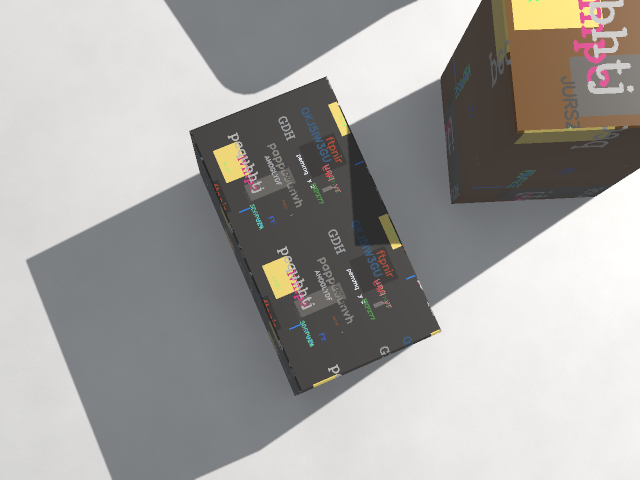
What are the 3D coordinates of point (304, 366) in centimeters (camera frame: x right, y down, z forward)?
(-0.6, 5.3, 41.7)

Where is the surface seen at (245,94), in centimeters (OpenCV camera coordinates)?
(-3.9, -7.5, 51.7)

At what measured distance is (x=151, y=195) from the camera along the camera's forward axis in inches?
19.87

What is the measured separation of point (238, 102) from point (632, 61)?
207mm

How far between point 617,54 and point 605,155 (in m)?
0.05

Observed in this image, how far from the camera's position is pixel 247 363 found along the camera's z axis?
0.49 meters

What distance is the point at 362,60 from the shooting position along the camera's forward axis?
52.3 cm

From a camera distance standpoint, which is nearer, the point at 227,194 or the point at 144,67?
the point at 227,194

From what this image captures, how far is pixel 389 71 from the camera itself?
20.60 inches

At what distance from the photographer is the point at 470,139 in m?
0.46

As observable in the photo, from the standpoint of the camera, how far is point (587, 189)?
19.59 inches

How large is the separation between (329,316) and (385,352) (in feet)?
0.09

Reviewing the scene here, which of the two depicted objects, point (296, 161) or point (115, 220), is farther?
point (115, 220)

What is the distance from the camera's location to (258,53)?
0.52 m

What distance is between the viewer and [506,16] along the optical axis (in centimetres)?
39.0

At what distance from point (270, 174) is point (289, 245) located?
1.27 inches

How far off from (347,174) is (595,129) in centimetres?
10.7

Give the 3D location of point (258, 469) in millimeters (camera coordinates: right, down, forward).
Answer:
(-30, 112, 485)

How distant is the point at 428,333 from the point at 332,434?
0.314ft

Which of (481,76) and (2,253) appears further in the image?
(2,253)

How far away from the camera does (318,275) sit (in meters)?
0.42
